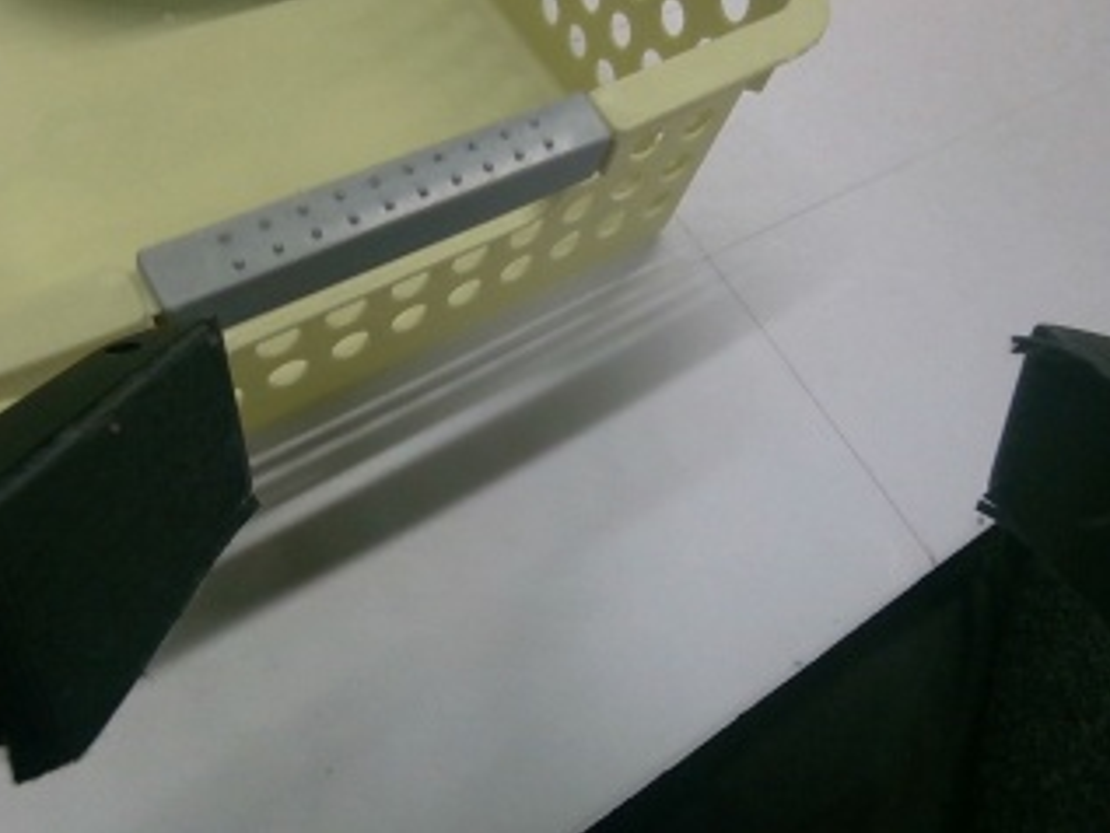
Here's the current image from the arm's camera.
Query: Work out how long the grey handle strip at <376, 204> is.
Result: 7.6 centimetres
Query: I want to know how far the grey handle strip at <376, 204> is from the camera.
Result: 11.4 centimetres
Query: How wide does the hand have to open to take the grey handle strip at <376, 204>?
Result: 1.4 centimetres
